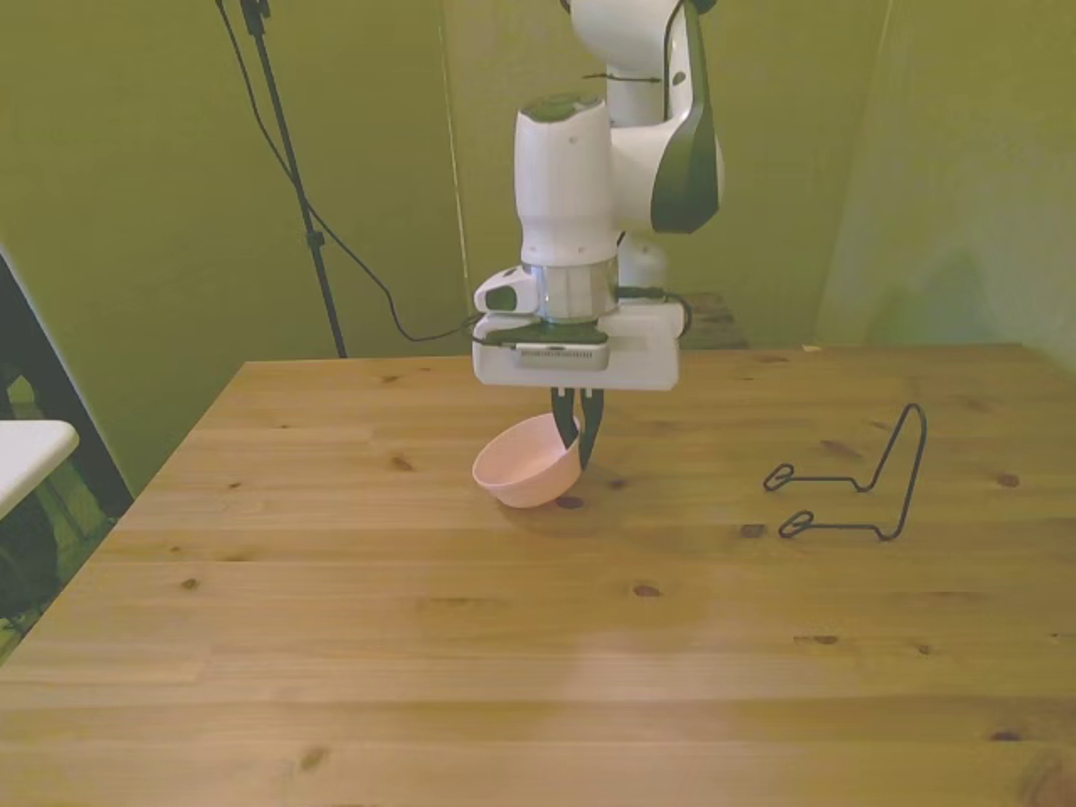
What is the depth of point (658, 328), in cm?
59.1
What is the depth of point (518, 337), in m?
0.631
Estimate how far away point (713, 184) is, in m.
0.587
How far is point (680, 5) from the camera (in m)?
0.657
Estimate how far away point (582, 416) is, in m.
0.654
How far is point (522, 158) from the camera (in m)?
0.542
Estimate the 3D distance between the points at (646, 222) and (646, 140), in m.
0.072
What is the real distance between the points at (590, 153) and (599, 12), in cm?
25.4
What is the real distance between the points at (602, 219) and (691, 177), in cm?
9.0
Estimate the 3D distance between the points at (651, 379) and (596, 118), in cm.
22.8
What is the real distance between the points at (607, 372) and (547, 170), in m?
0.189
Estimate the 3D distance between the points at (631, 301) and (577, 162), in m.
0.134
